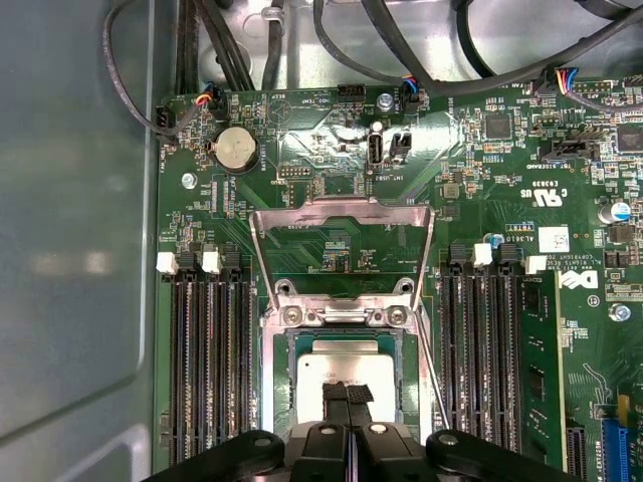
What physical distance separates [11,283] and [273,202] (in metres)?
0.10

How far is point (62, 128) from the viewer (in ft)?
0.44

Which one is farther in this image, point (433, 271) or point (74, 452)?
point (433, 271)

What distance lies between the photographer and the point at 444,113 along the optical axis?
7.31 inches

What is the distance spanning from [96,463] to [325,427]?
0.10 meters

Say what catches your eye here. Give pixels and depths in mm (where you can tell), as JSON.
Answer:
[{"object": "cpu cover", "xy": [342, 210]}, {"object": "round coin battery", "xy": [233, 150], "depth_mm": 186}]

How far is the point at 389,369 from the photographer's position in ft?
0.56

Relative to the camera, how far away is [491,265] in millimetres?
172

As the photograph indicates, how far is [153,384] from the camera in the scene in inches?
7.29

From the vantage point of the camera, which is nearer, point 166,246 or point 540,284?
point 540,284

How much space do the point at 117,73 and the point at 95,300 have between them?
0.296 feet

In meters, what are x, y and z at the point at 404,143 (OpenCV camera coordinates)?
(0.037, -0.047, 0.179)

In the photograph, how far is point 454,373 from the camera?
175 millimetres

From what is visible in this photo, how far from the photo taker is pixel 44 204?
0.414 feet

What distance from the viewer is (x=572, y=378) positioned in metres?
0.17

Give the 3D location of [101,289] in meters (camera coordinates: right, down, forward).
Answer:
(-0.086, 0.017, 0.154)

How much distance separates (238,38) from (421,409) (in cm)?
21.0
